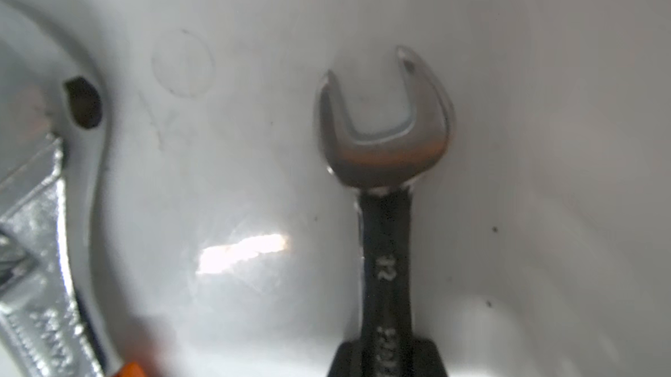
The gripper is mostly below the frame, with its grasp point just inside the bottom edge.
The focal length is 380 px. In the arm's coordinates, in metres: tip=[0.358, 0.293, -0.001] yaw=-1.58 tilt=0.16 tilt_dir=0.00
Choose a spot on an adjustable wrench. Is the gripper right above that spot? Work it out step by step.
Adjustable wrench: at (9, 239)
Going straight down, the gripper lands at: (369, 367)
Error right in the image ≈ -0.066 m
Error up in the image ≈ 0.041 m
Image right, in the arm's axes = (cos(yaw), sin(yaw)) = (cos(-1.58), sin(-1.58)) = (-0.009, -1.000)
Image up, in the arm's axes = (-sin(yaw), cos(yaw)) = (1.000, -0.009)
Move = error right * image right + error up * image up = -0.066 * (-0.009, -1.000) + 0.041 * (1.000, -0.009) = (0.042, 0.066) m
Target = tip + move = (0.358, 0.293) + (0.042, 0.066) = (0.400, 0.359) m
Length of the move = sqrt(0.042^2 + 0.066^2) = 0.078 m
Lined up (within 0.02 m)? 0.078 >= 0.02, so no
